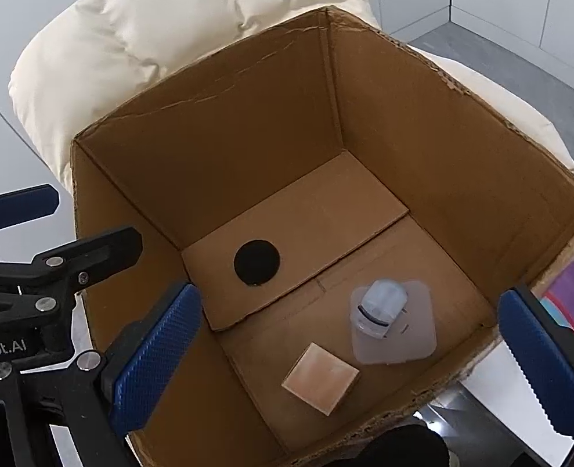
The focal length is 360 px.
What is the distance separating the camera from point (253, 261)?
0.407 metres

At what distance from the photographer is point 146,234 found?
35.8cm

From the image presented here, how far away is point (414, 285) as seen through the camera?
12.94 inches

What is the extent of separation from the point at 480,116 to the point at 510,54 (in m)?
1.180

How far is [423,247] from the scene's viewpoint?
374 millimetres

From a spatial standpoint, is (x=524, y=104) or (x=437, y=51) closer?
(x=524, y=104)

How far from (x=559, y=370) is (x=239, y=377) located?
337mm

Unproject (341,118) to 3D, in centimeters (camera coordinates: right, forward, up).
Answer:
(6.4, 40.9, 13.7)

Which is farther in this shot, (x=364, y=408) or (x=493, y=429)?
(x=493, y=429)

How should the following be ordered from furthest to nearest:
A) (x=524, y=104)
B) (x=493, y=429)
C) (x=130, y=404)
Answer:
(x=493, y=429)
(x=524, y=104)
(x=130, y=404)

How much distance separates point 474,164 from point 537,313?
182mm

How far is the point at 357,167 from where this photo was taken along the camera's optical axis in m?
0.442

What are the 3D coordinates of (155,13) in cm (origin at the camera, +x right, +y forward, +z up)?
(-18.5, 37.8, 27.3)

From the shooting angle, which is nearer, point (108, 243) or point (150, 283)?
point (108, 243)

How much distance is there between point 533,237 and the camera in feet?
0.682

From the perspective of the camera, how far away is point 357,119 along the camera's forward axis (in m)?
0.376

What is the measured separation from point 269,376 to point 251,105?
0.901ft

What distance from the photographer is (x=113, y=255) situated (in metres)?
0.135

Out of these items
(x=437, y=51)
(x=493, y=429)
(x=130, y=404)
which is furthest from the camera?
(x=437, y=51)

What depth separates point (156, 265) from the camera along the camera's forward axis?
344 millimetres

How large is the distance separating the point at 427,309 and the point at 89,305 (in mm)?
280

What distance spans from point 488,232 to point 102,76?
463 millimetres

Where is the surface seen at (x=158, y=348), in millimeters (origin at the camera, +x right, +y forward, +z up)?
(-36, 91, -32)
